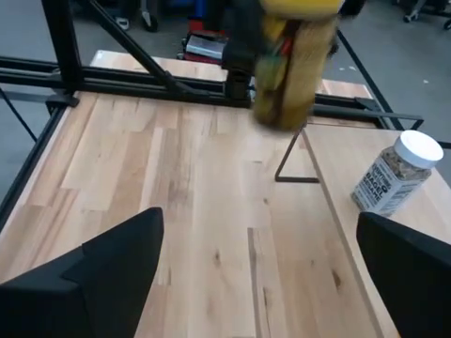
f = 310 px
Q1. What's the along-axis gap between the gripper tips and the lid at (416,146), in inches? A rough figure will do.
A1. 8 in.

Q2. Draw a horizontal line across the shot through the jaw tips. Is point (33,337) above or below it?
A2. Below.

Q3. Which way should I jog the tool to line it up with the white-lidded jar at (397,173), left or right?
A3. Right.

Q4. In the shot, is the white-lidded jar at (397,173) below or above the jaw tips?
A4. Above.

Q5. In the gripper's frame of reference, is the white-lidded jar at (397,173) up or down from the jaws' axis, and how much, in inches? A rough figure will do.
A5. 2 in down.

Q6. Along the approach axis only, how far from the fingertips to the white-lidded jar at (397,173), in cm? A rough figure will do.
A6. 20 cm.

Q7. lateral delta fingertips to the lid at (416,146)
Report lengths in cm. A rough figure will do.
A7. 17 cm right.

